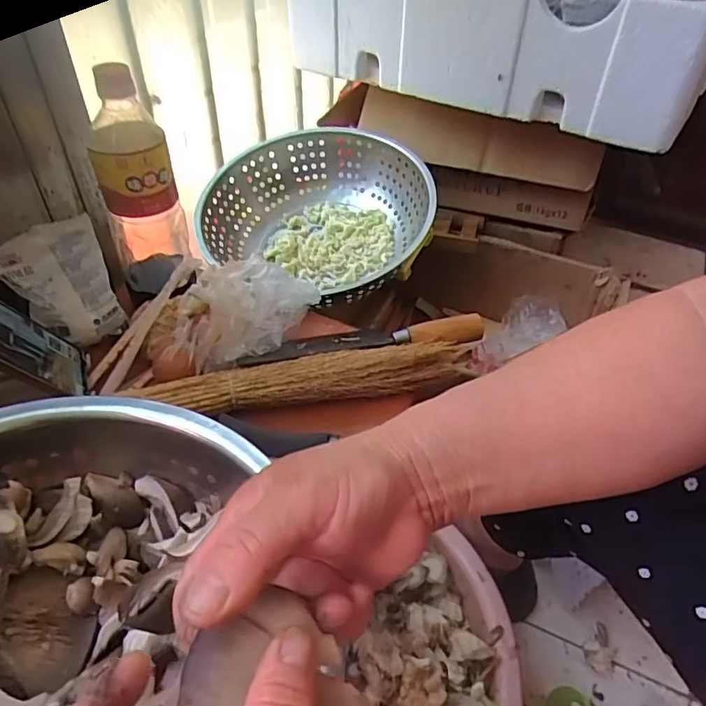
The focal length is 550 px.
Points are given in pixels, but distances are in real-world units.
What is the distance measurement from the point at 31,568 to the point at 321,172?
27.27 inches

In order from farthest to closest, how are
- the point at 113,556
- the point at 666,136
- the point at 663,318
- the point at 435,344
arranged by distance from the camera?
the point at 666,136
the point at 435,344
the point at 113,556
the point at 663,318

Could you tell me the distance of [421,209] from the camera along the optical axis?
790 mm

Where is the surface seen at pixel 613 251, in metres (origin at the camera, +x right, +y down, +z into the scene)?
(0.608, -0.236, 1.274)

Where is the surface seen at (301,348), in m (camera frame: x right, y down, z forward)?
(-0.056, -0.005, 0.597)

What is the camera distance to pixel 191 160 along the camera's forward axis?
2.670 feet

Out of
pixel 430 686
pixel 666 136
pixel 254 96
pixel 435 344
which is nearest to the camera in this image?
pixel 430 686

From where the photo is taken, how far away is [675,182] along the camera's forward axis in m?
1.151

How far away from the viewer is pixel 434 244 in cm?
87.6

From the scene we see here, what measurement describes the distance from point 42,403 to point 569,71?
0.669 m

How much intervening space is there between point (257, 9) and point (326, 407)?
2.290 feet

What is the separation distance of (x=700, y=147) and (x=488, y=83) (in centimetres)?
65.6

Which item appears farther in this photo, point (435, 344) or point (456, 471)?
point (435, 344)

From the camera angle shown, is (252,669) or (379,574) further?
(379,574)

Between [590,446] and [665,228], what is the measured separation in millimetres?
1180

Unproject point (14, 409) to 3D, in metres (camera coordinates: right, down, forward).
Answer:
(-0.253, 0.042, 0.408)

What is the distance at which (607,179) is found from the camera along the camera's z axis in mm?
1116

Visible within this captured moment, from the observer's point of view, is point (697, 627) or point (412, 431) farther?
point (697, 627)

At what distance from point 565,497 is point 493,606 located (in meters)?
0.320

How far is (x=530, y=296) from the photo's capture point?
3.022 ft

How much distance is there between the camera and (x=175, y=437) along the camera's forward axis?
0.422m

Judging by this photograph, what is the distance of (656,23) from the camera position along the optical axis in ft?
1.963

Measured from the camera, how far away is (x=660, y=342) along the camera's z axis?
11.00 inches
